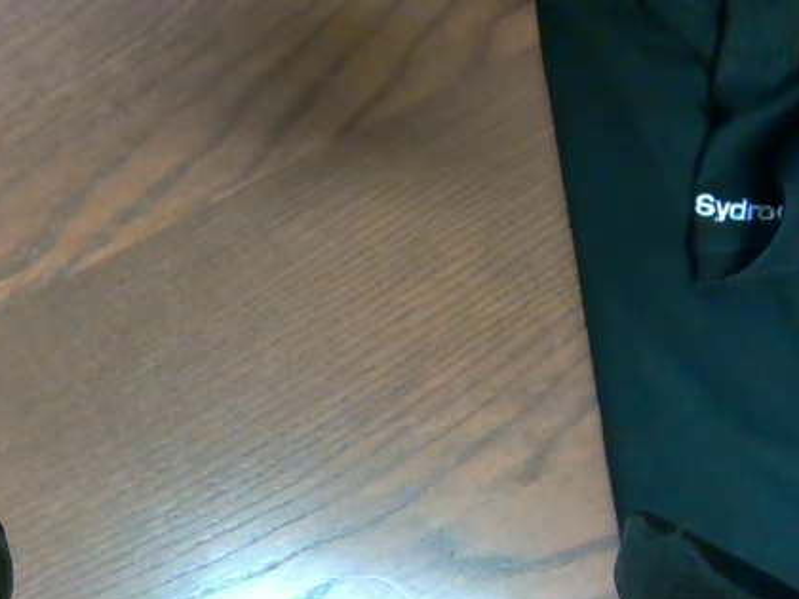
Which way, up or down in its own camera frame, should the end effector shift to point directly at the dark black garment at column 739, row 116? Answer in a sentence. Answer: That's a move up.
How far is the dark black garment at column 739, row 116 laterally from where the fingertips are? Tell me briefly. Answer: 0.180 metres right or so.
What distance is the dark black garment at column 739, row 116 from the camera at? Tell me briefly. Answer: Depth: 0.258 metres.
